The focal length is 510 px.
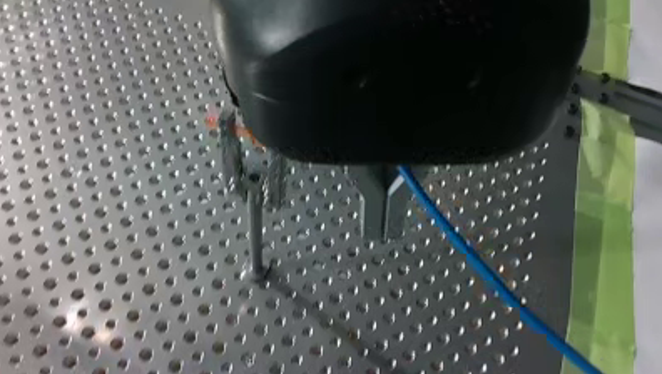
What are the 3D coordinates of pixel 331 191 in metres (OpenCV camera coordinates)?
(0.001, 0.003, 0.406)

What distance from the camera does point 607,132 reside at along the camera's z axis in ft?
1.539

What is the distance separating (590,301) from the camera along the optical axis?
379mm

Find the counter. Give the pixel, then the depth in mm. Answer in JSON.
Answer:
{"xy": [87, 194], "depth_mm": 380}

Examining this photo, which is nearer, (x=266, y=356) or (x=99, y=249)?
(x=266, y=356)

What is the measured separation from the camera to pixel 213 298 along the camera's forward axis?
1.142 feet

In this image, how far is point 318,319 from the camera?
0.348 m

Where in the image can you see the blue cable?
(488, 276)

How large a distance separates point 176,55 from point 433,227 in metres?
0.273

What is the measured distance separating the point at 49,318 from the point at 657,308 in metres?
0.435

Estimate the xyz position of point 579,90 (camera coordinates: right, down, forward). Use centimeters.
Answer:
(24.6, -9.5, 50.1)

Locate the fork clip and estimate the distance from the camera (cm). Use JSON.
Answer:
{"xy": [251, 164], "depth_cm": 26.8}

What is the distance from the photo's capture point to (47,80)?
43.3 cm

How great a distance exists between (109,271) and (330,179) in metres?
0.174

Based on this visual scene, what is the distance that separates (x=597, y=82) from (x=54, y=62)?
509mm

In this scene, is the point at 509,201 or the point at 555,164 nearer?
the point at 509,201

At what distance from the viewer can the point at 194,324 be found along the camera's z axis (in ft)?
1.105

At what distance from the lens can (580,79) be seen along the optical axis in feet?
1.680

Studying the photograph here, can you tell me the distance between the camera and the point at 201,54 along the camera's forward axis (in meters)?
0.468

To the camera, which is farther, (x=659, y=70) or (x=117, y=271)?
(x=659, y=70)
